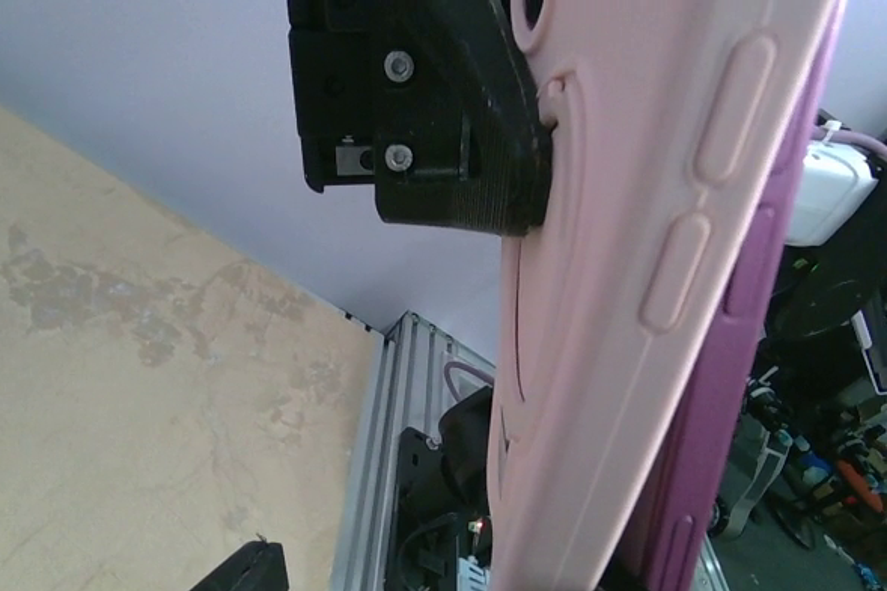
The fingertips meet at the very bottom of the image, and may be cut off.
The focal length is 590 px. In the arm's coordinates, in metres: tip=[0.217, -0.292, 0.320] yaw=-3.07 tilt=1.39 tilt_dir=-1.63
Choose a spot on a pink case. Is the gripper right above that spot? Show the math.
Pink case: pixel (667, 98)
Spot straight below the gripper: (415, 572)
Error right in the image ≈ -0.022 m (measured parallel to the ground, though from here the point appears right of the landing spot)
Error up in the image ≈ 0.002 m
Image right, in the arm's axes = (cos(yaw), sin(yaw)) = (cos(-3.07), sin(-3.07)) = (-0.997, -0.072)
Image up, in the arm's axes = (-sin(yaw), cos(yaw)) = (0.072, -0.997)
Move = error right * image right + error up * image up = -0.022 * (-0.997, -0.072) + 0.002 * (0.072, -0.997) = (0.022, 0.000) m
Target = tip + move = (0.217, -0.292) + (0.022, 0.000) = (0.239, -0.292) m
Distance to move = sqrt(0.022^2 + 0.000^2) = 0.022 m
Lined up (within 0.02 m)? 0.022 >= 0.02, so no
